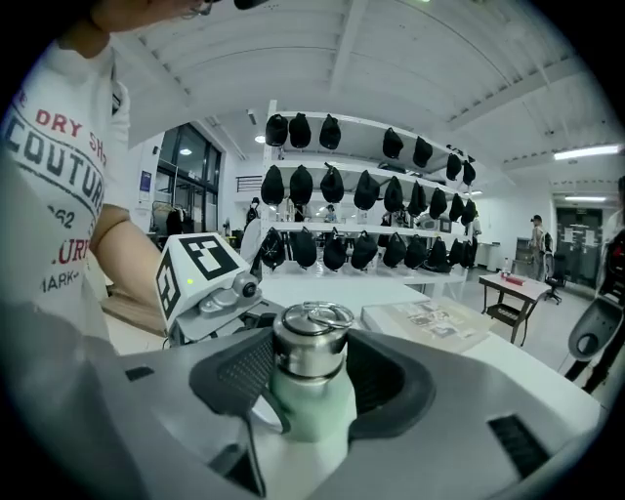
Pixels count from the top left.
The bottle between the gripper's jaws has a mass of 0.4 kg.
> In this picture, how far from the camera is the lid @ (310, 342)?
The lid @ (310, 342) sits about 8.9 centimetres away.
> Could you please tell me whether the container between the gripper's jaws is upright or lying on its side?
It is standing upright.
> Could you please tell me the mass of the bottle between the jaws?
0.4 kg
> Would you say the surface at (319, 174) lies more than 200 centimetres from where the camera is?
no
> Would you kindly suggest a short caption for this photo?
Gripper around a bottle in a bright workspace
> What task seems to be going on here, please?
A gripper appears to be grasping or placing a metal-topped bottle on a white table.
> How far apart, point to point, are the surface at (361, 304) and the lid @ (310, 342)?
~35.9 centimetres
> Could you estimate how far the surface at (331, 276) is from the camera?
It's 101.4 centimetres away.
